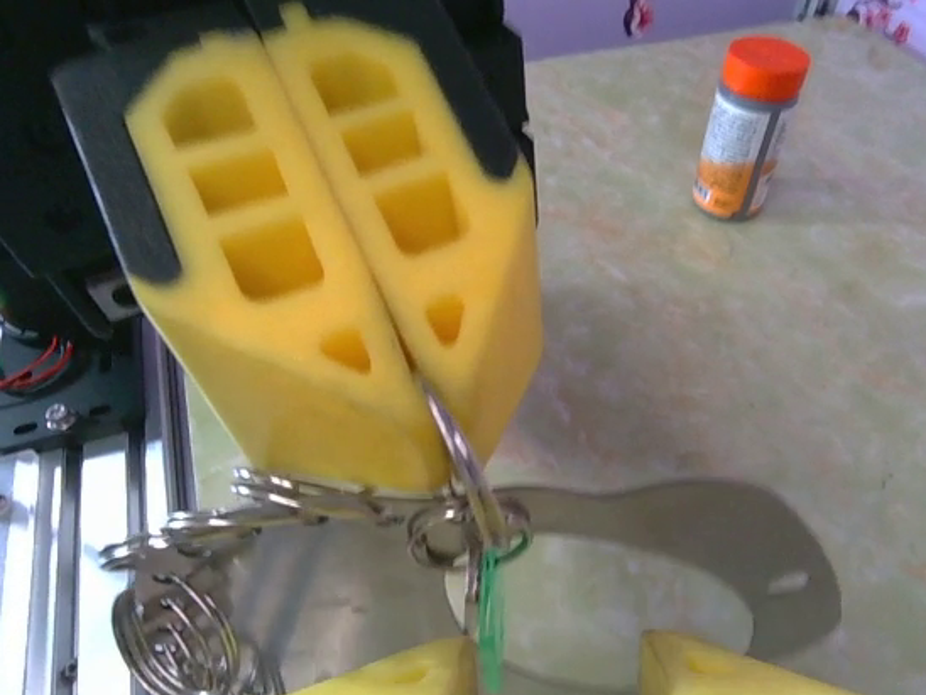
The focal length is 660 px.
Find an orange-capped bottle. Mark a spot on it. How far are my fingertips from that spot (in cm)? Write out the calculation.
Where the fingertips would meet: at (557, 665), depth ≈ 9.3 cm
Orange-capped bottle: at (764, 68), depth ≈ 39.3 cm
Ahead = object depth - fingertip depth = 39.3 - 9.3 = 30.0 cm
Right of the fingertips ≈ 13.0 cm
Down from the fingertips ≈ -24.0 cm
Total distance = √(ahead² + right² + down²) = √(30.0² + 13.0² + (-24.0)²) = 40.6 cm
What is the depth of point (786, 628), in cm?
29.4
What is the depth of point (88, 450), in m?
0.340
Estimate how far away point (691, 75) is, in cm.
61.5
